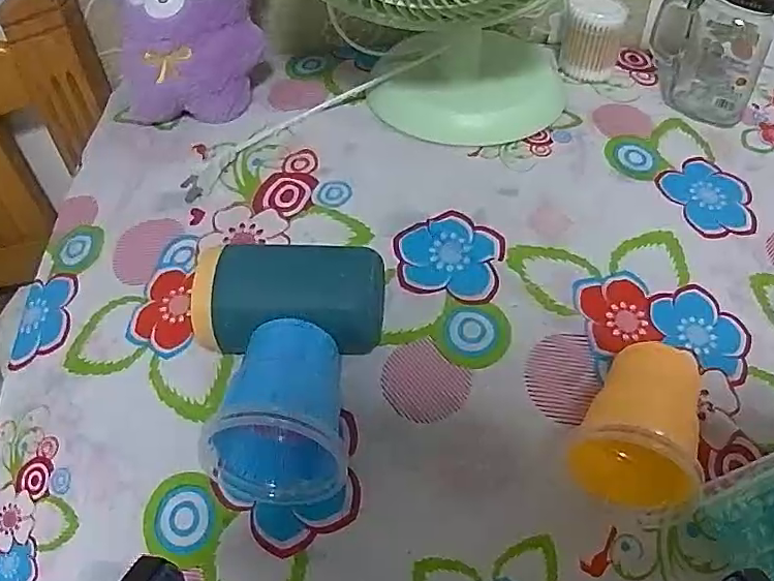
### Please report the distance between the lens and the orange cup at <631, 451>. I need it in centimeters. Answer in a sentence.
The camera depth at the orange cup at <631, 451> is 31 cm.

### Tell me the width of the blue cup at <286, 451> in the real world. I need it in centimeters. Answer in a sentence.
The width of the blue cup at <286, 451> is 6 cm.

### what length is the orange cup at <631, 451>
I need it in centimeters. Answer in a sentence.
The overall length of the orange cup at <631, 451> works out to 9 cm.

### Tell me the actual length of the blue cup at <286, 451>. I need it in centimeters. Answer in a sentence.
The span of the blue cup at <286, 451> along its longest direction is 10 cm.

